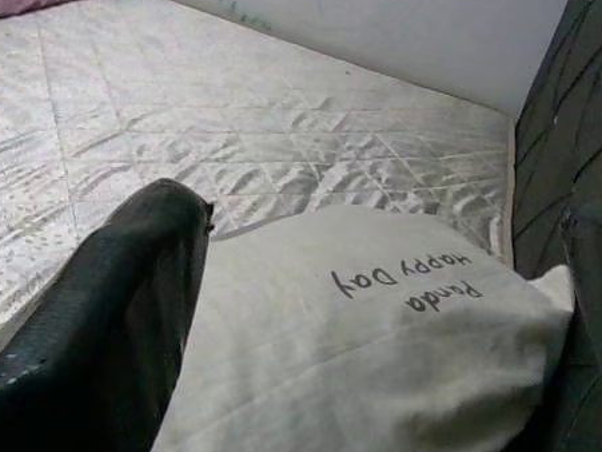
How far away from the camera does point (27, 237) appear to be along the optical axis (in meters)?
0.650

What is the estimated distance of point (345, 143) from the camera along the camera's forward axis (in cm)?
98.0

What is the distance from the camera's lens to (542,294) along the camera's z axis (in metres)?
0.487

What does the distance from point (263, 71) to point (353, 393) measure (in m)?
0.935

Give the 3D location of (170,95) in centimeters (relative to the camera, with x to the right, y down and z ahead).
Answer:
(-23.5, -23.6, 99.6)

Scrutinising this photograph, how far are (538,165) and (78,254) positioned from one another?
84.8cm

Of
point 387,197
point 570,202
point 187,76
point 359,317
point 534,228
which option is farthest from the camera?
point 187,76

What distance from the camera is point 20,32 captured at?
1.091 metres

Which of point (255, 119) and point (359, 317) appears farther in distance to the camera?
point (255, 119)

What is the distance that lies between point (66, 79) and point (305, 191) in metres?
0.481

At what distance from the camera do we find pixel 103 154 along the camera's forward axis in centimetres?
81.0

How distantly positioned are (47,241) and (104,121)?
297mm

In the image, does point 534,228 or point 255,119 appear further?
point 255,119

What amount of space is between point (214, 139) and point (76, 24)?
52.0 cm

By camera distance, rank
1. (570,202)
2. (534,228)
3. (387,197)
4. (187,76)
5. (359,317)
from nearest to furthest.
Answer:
(359,317) < (570,202) < (534,228) < (387,197) < (187,76)

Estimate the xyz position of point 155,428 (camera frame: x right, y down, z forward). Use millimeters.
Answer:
(-21, 29, 82)

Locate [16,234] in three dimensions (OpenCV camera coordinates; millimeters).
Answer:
(-322, 9, 651)

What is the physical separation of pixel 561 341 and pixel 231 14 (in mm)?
1228

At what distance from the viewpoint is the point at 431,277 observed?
45.8cm

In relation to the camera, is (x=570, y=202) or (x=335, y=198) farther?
(x=335, y=198)

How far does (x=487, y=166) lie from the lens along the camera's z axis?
3.295 ft

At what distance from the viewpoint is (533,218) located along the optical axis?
73.2cm

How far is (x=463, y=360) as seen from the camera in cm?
40.8
